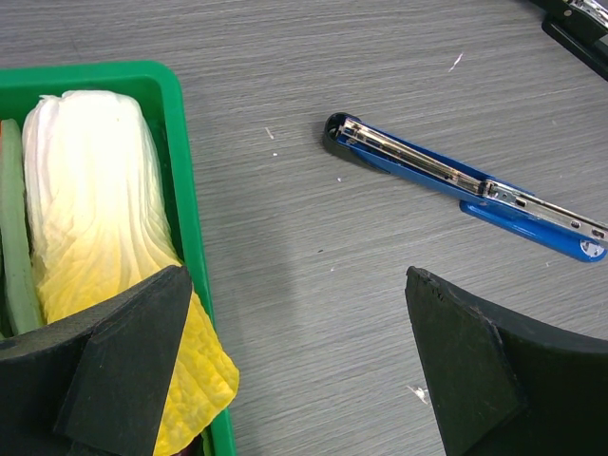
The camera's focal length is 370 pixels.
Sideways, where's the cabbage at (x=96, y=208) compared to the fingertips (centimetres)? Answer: 10.6 to the left
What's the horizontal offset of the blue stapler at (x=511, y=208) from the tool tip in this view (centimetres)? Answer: 17.5 to the right
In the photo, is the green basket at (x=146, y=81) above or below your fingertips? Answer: Above
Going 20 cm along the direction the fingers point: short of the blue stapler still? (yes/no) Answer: No
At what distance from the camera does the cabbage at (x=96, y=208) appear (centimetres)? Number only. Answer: 19.5
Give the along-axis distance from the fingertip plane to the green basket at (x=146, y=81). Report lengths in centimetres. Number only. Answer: 13.1
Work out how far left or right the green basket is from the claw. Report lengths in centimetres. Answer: 9.1 to the left
